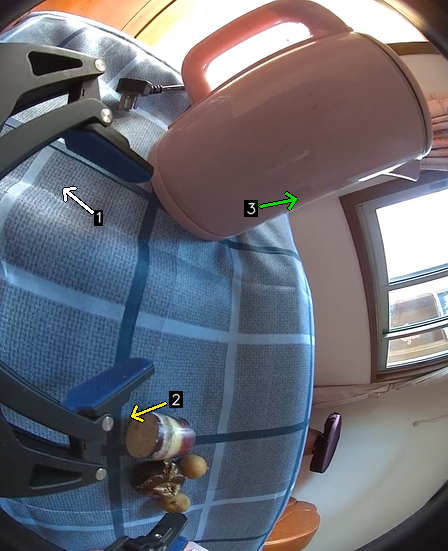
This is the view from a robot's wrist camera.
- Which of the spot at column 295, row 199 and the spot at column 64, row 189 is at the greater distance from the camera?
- the spot at column 295, row 199
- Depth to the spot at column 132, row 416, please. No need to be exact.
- approx. 115 mm
